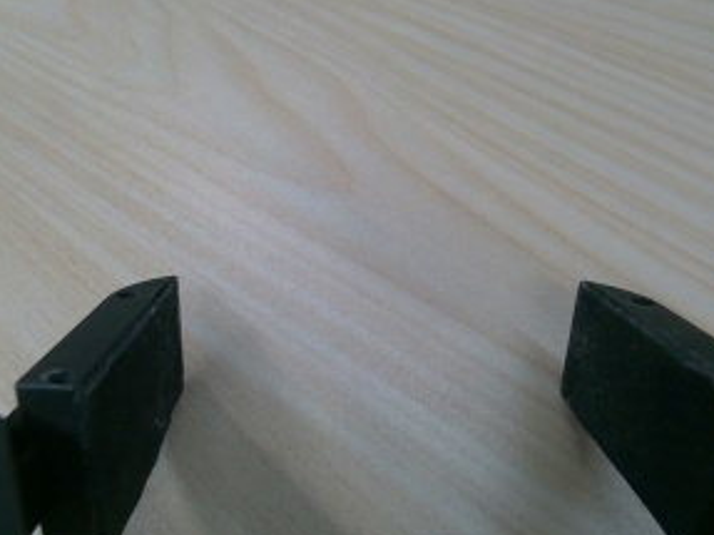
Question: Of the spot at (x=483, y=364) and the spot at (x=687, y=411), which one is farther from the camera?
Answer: The spot at (x=483, y=364) sits farther back.

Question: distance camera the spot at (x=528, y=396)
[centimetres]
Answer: Looks like 10.7 cm.

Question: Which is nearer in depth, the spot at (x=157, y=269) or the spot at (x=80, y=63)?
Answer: The spot at (x=157, y=269) is nearer the lens.

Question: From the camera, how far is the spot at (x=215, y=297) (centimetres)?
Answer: The camera is 11.3 cm from the spot at (x=215, y=297).

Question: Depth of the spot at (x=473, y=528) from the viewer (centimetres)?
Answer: Maybe 9.5 cm.

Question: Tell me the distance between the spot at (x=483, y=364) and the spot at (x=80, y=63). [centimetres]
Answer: They're about 13.3 cm apart.

